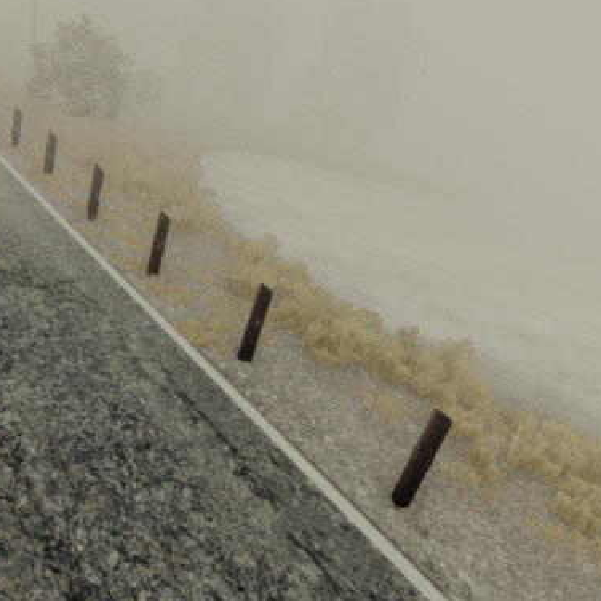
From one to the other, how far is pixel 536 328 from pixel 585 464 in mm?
8077

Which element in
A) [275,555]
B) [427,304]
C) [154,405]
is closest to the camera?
[275,555]

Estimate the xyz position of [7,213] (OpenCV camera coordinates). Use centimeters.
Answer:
(-473, -140, 791)

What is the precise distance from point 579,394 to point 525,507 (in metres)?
5.56

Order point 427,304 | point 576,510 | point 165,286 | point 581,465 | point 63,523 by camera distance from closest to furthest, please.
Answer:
1. point 63,523
2. point 576,510
3. point 581,465
4. point 165,286
5. point 427,304

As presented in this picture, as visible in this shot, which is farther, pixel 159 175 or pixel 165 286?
pixel 159 175

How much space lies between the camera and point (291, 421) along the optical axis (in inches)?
218

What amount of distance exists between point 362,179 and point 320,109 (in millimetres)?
14919

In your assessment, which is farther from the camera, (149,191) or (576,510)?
(149,191)

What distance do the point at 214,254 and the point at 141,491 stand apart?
6.86 m

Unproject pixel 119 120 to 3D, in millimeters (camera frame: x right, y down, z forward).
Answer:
(-7893, -7771, 21687)

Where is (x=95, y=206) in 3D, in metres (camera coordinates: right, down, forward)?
(-3.93, -1.78, 9.50)

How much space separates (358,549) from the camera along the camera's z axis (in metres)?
3.96

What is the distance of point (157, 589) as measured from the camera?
299cm

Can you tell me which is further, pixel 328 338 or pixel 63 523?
pixel 328 338

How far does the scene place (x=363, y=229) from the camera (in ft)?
66.3

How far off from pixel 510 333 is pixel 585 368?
173 centimetres

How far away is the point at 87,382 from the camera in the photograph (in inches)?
181

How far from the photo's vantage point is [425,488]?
17.3 ft

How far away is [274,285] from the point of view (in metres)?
8.71

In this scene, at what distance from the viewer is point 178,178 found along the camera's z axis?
14.2m

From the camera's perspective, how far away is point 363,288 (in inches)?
482
